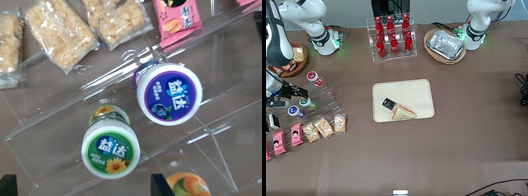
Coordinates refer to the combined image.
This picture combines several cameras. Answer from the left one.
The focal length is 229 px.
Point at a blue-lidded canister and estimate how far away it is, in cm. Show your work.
Location: (169, 93)
Opposite edges: (136, 99), (202, 88)
Size in the image = sqrt((202 - 136)^2 + (99 - 88)^2) = 67 px
Actual size ≈ 5.7 cm
Distance = focal length * actual size / size in the image = 229 * 5.7 / 67 = 19.5 cm
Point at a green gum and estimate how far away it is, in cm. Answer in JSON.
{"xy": [110, 149], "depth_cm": 21.2}
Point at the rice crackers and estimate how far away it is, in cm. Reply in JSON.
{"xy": [61, 28], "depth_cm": 32.0}
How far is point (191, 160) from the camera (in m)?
0.237
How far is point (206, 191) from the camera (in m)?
0.212
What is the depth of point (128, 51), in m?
0.352
